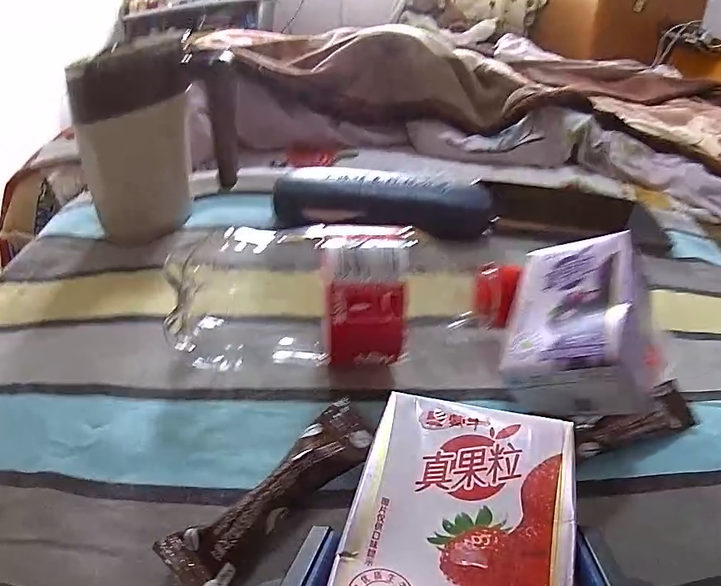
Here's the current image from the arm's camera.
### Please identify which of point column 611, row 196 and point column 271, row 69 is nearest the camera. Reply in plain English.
Between point column 611, row 196 and point column 271, row 69, the lens is nearest to point column 611, row 196.

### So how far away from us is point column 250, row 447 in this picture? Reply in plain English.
In camera coordinates, point column 250, row 447 has a depth of 7.3 inches.

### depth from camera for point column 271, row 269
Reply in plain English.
The estimated depth of point column 271, row 269 from the camera is 11.5 inches.

